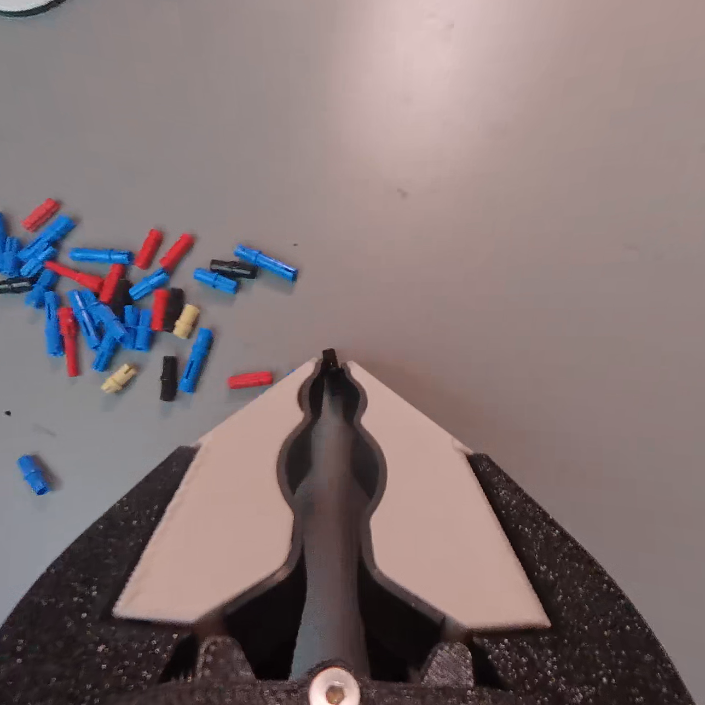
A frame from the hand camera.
Quick check: how far is point 54,81 from point 171,538 in cm? 21.1 cm
closest to cam between point 11,515 and point 54,81? point 11,515
Range to point 82,165 in cm? 18.5 cm
For this image, determine the depth of point 172,57. Use cm. 19.6 cm
Which one is closer up, point 171,538 or point 158,24? point 171,538
Distance, point 11,515 to point 172,57 in cm? 19.0 cm
